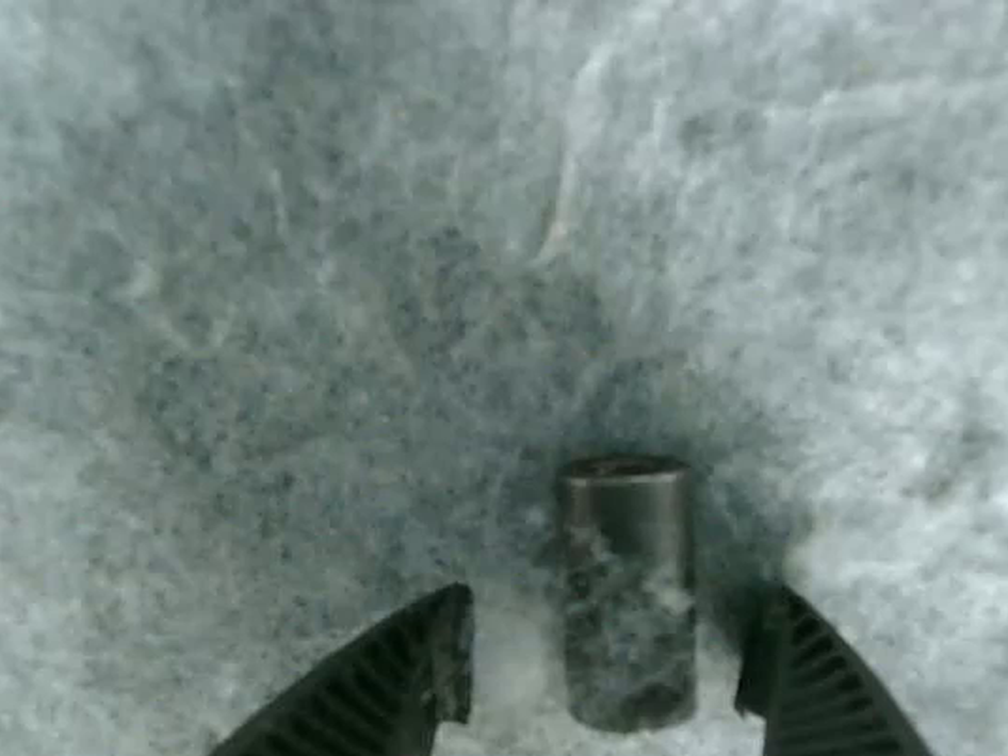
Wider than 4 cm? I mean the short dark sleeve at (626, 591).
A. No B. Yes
A

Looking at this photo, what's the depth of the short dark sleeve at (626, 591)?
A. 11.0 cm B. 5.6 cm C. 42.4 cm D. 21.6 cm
A

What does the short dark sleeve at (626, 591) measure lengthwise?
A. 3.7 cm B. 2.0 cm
A

